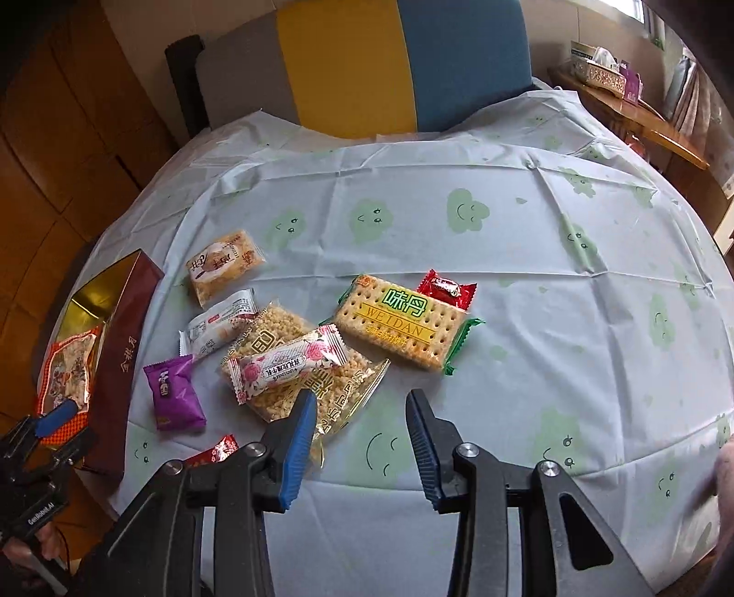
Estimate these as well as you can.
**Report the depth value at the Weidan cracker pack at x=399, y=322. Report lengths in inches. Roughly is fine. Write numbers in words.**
Eight inches

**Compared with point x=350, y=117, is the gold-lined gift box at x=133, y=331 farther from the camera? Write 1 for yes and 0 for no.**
0

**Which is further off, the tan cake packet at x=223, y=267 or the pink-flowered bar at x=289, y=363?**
The tan cake packet

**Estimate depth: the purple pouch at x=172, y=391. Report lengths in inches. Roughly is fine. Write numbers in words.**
Seven inches

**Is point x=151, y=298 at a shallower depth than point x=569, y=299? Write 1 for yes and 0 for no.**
0

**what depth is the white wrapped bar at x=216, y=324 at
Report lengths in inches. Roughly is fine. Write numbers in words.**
Nine inches

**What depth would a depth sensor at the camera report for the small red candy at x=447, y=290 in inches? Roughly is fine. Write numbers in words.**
Eight inches

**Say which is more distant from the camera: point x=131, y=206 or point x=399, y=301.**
Point x=131, y=206

